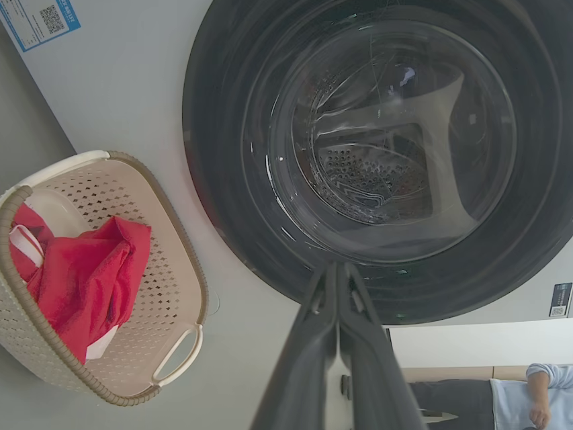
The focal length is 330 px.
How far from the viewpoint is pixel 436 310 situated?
1.156 feet

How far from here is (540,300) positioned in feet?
1.182

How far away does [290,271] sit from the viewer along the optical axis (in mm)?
418

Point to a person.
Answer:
(545, 408)

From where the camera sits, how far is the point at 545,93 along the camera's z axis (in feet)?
0.874

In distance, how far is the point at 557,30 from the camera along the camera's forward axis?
236mm

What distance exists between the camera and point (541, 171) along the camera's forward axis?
0.292m

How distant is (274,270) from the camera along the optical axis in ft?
1.371
